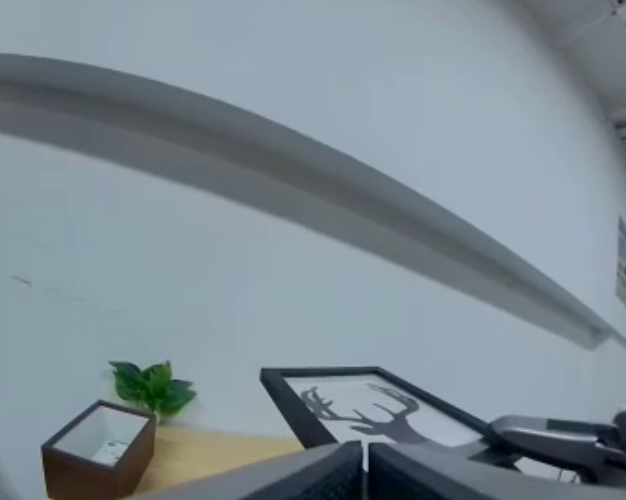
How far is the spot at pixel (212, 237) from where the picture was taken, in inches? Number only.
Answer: 29.1
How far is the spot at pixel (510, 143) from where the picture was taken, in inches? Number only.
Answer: 35.9
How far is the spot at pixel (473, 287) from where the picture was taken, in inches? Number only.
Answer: 37.6
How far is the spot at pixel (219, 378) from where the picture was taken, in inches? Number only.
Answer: 26.9
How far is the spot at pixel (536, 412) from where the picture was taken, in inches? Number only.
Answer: 39.2
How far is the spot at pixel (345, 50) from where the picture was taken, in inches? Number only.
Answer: 29.1
